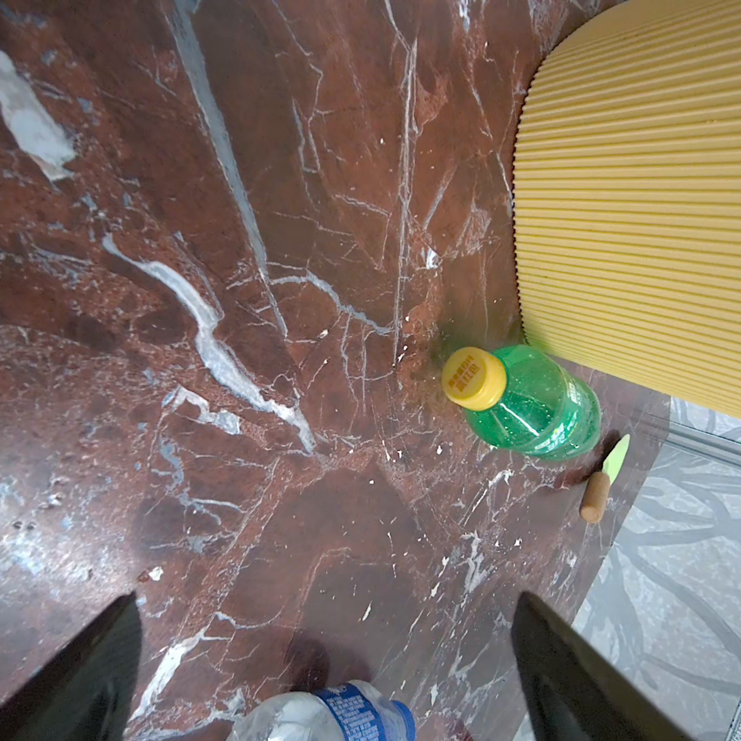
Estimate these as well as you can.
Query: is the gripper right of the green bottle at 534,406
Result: No
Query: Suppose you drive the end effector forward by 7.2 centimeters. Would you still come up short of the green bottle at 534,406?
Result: Yes
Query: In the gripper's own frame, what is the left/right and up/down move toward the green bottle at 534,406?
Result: 12.1 centimeters to the right, 3.4 centimeters down
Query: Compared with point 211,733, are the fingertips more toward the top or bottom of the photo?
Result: Top
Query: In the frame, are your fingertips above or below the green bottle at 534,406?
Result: Below
